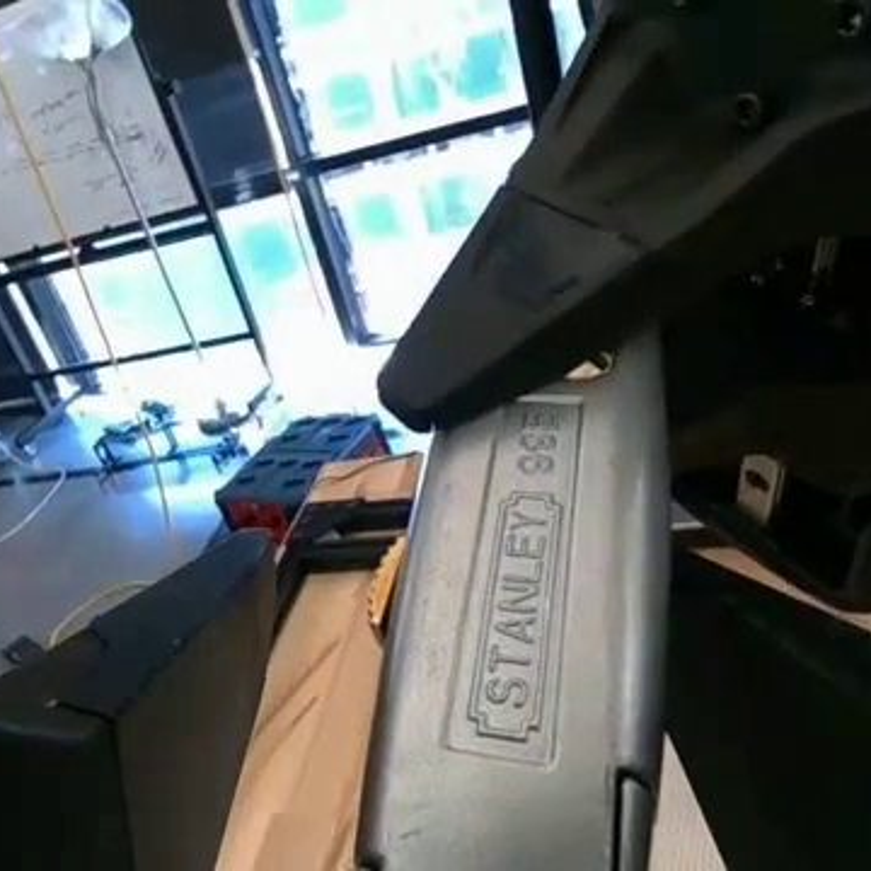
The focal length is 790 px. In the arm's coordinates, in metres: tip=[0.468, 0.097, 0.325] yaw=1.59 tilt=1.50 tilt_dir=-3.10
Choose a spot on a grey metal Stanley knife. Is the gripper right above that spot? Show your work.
Grey metal Stanley knife: pixel (528, 632)
Going straight down, the gripper lands at: (449, 579)
Gap right in the image ≈ 0.008 m
Gap up in the image ≈ -0.027 m
Image right, in the arm's axes = (cos(yaw), sin(yaw)) = (cos(1.59), sin(1.59)) = (-0.019, 1.000)
Image up, in the arm's axes = (-sin(yaw), cos(yaw)) = (-1.000, -0.019)
Move = gap right × image right + gap up × image up = 0.008 × (-0.019, 1.000) + (-0.027) × (-1.000, -0.019) = (0.027, 0.009) m
Target = tip + move = (0.468, 0.097) + (0.027, 0.009) = (0.495, 0.106) m
Distance to move = √(0.027² + 0.009²) = 0.028 m
Lined up (within 0.02 m)? 0.028 ≥ 0.02, so no
